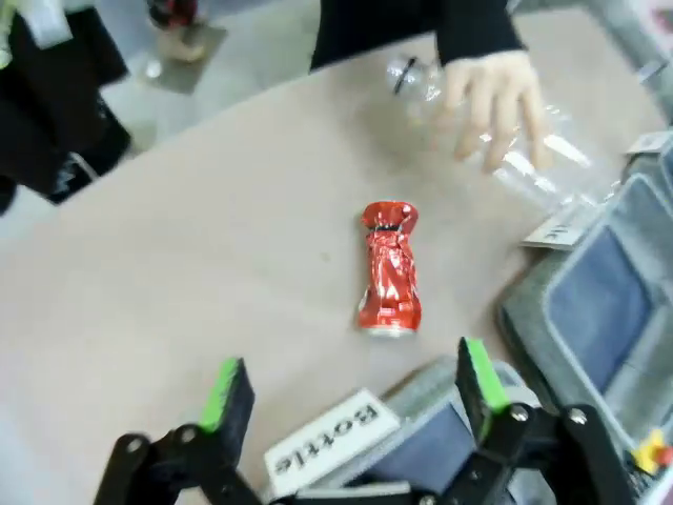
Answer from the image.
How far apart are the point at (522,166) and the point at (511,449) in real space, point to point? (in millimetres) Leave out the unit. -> 429
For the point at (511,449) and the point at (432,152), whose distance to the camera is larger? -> point at (432,152)
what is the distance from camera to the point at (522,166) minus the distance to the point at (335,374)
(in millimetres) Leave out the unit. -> 94
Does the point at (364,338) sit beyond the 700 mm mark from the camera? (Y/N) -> N
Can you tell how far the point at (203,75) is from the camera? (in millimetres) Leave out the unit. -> 1364
